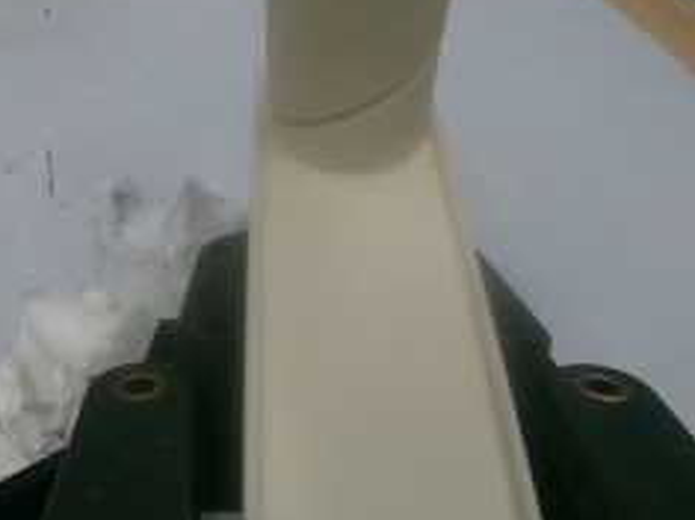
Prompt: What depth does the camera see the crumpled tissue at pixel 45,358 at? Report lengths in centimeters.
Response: roughly 15.9 centimeters

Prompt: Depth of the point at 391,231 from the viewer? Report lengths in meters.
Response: roughly 0.092 meters

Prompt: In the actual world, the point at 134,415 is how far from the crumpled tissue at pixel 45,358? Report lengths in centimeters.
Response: roughly 10.8 centimeters

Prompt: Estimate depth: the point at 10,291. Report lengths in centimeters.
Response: roughly 17.4 centimeters

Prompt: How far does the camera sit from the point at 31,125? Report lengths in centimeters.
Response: roughly 21.6 centimeters

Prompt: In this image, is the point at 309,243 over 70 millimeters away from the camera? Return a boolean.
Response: true

